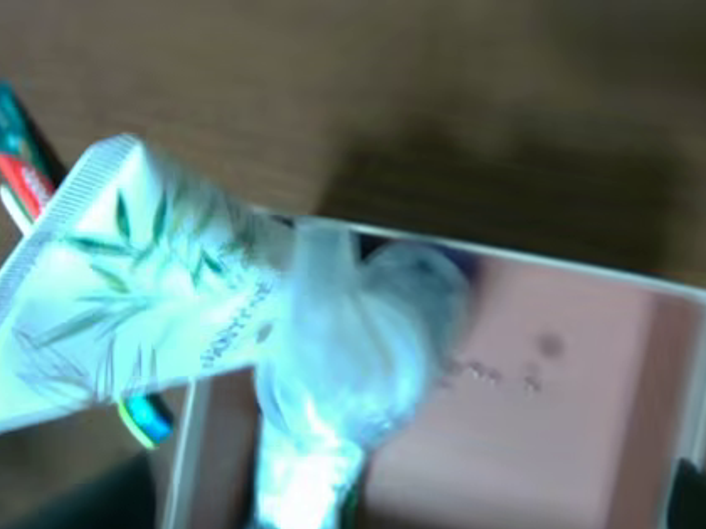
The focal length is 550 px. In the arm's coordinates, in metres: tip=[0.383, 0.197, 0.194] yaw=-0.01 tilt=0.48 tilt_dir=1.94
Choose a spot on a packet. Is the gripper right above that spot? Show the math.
Packet: pixel (125, 309)
Spot straight below the gripper: (481, 370)
Error right in the image ≈ -0.067 m
Error up in the image ≈ 0.032 m
Image right, in the arm's axes = (cos(yaw), sin(yaw)) = (cos(-0.01), sin(-0.01)) = (1.000, -0.010)
Image up, in the arm's axes = (-sin(yaw), cos(yaw)) = (0.010, 1.000)
Move = error right * image right + error up * image up = -0.067 * (1.000, -0.010) + 0.032 * (0.010, 1.000) = (-0.067, 0.033) m
Target = tip + move = (0.383, 0.197) + (-0.067, 0.033) = (0.316, 0.230) m
Length of the move = sqrt((-0.067)^2 + 0.033^2) = 0.075 m
Lined up (within 0.02 m)? 0.075 >= 0.02, so no
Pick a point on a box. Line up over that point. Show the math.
Box: pixel (510, 514)
Spot straight below the gripper: (481, 370)
Error right in the image ≈ 0.016 m
Error up in the image ≈ -0.076 m
Image right, in the arm's axes = (cos(yaw), sin(yaw)) = (cos(-0.01), sin(-0.01)) = (1.000, -0.010)
Image up, in the arm's axes = (-sin(yaw), cos(yaw)) = (0.010, 1.000)
Move = error right * image right + error up * image up = 0.016 * (1.000, -0.010) + (-0.076) * (0.010, 1.000) = (0.015, -0.076) m
Target = tip + move = (0.383, 0.197) + (0.015, -0.076) = (0.398, 0.121) m
Length of the move = sqrt(0.015^2 + (-0.076)^2) = 0.077 m
Lined up before the move (within 0.02 m)? 0.077 >= 0.02, so no
